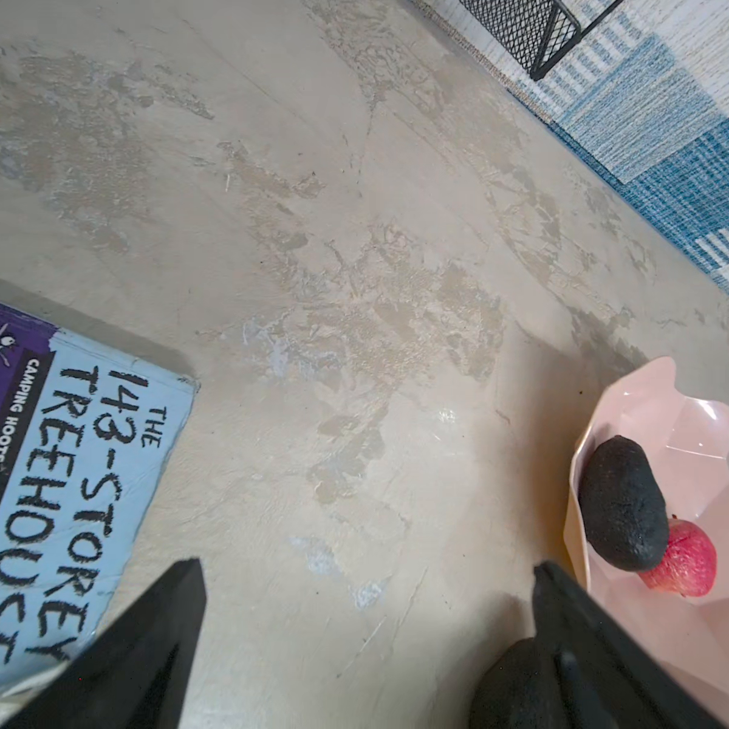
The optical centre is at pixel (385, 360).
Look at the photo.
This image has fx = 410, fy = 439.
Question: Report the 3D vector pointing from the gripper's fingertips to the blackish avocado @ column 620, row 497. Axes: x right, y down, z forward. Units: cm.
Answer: [19.2, 5.0, 21.0]

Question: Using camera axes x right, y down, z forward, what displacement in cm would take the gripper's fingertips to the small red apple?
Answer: [24.5, 10.6, 21.5]

